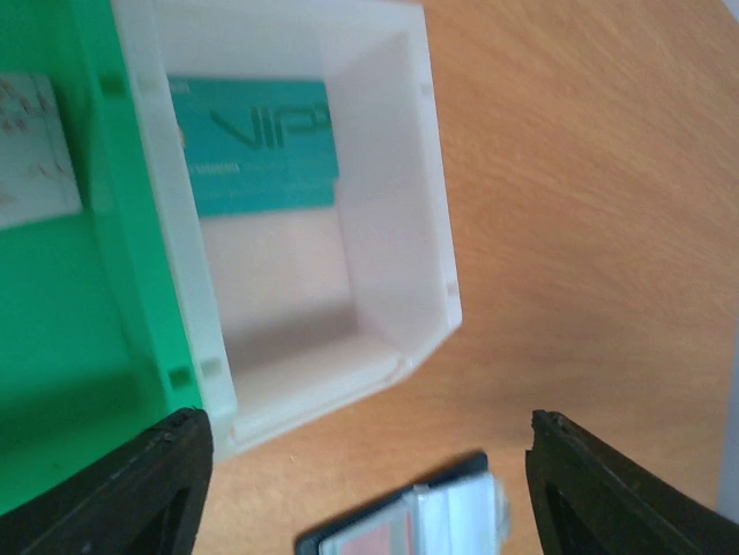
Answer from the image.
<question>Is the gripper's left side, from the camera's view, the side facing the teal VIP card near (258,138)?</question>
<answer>yes</answer>
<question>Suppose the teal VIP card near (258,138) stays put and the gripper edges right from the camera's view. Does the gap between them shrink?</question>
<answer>no</answer>
